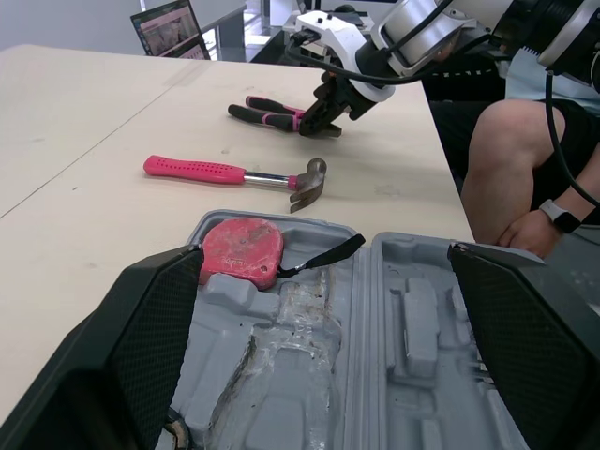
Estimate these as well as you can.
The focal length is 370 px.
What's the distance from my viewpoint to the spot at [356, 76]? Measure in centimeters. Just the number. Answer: 33.7
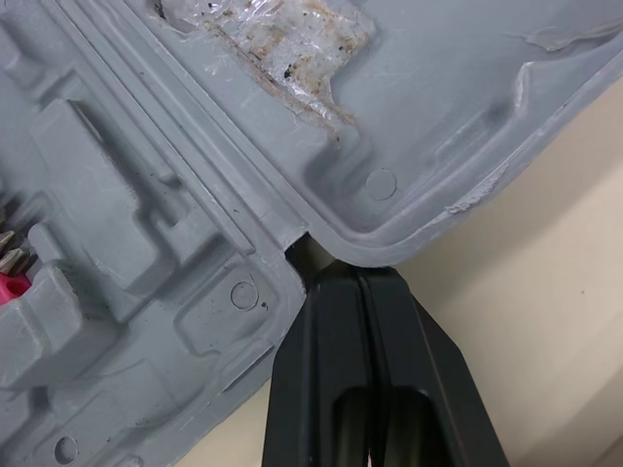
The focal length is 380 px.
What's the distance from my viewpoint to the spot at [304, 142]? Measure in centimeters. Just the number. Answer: 9.2
